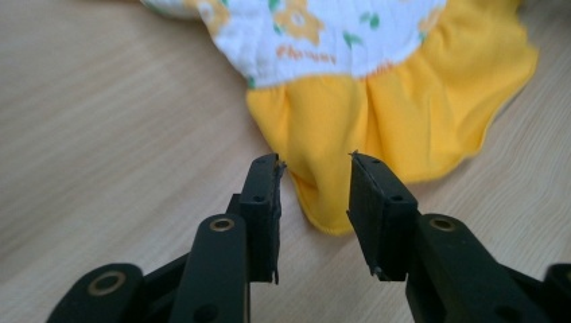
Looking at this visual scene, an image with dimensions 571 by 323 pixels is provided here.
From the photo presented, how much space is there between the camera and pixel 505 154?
16.7cm

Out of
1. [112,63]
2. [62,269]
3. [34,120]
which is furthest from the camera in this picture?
[112,63]

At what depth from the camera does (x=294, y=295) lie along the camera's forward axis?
4.91 inches

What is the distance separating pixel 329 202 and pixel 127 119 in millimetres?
115

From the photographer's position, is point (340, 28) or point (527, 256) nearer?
point (527, 256)

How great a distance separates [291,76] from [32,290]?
0.148m

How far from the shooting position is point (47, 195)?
0.440 feet

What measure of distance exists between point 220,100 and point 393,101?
97mm

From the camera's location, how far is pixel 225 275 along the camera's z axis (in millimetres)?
55

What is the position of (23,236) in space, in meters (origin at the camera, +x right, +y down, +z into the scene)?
(-0.114, 0.032, 0.126)

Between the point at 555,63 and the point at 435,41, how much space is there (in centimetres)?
9.7

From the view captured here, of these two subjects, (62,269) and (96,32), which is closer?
(62,269)

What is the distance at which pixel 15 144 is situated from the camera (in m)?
0.144

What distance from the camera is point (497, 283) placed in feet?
0.171

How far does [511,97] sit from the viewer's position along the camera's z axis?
182 millimetres

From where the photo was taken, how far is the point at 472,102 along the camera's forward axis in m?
0.177

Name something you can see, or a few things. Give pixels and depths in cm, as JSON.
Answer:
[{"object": "dress", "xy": [376, 115], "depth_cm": 15.9}]

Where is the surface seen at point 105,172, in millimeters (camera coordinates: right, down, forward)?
(-88, 5, 141)
